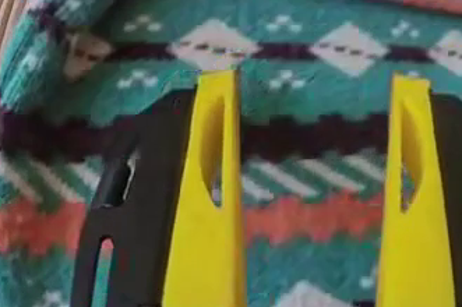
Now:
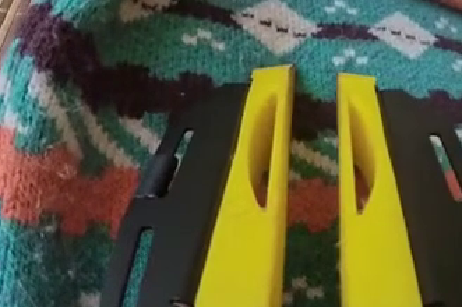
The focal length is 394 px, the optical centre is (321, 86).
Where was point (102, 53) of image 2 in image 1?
[51, 115]
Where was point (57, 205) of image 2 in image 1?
[21, 239]
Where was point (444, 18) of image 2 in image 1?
[405, 22]
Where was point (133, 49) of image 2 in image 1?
[77, 104]
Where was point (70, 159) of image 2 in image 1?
[27, 206]
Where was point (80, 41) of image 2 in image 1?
[24, 120]
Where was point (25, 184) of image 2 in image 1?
out of view
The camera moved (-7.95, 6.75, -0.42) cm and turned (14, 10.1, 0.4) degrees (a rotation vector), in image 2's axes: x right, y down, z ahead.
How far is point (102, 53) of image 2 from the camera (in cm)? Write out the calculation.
Same point in image 1: (51, 115)
Lens distortion: too large to triangulate
Depth by eye ≈ 14.1 cm
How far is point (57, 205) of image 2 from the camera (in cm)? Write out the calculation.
Same point in image 1: (21, 239)
Lens distortion: too large to triangulate
Depth by eye ≈ 10.2 cm
